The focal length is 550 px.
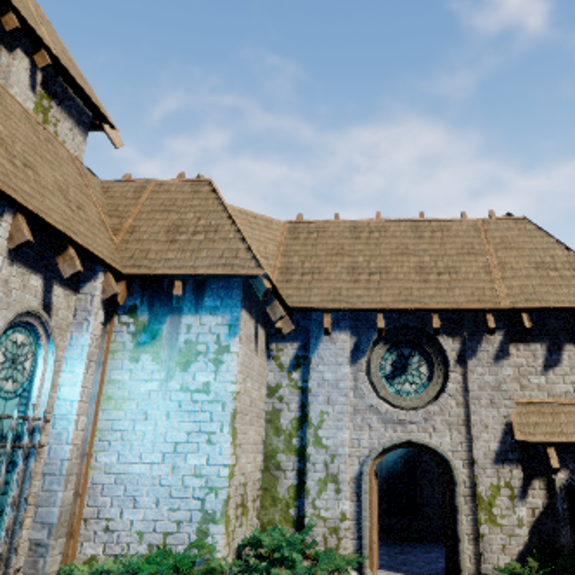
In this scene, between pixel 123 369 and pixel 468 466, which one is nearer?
pixel 123 369

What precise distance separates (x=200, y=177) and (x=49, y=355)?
641 centimetres

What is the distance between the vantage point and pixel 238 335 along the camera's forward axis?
11.7 metres

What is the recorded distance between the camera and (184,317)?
1192 centimetres

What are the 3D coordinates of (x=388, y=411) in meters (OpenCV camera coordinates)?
(2.47, 2.86, 13.56)

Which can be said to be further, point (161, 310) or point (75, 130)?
point (75, 130)

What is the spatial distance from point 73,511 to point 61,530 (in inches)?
32.5

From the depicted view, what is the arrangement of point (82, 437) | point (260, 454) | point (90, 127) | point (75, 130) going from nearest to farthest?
1. point (82, 437)
2. point (260, 454)
3. point (75, 130)
4. point (90, 127)

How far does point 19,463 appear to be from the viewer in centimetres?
924

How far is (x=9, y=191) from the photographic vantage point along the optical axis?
8.10 meters

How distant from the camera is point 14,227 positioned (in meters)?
8.36

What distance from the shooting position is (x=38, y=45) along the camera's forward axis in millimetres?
13791

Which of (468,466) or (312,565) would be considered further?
(468,466)

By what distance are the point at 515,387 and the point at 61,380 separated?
9973 millimetres

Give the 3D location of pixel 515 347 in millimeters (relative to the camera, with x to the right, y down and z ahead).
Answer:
(5647, 1405, 13596)

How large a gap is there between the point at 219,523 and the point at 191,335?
3529 mm

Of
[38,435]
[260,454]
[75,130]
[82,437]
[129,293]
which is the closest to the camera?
[38,435]

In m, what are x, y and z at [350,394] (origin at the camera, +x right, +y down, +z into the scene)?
(1.59, 2.50, 13.85)

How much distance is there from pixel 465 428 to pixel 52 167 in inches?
423

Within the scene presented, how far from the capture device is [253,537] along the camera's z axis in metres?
11.5

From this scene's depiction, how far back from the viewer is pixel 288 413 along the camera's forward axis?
1406 centimetres

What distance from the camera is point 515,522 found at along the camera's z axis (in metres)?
12.5

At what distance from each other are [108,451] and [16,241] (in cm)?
496
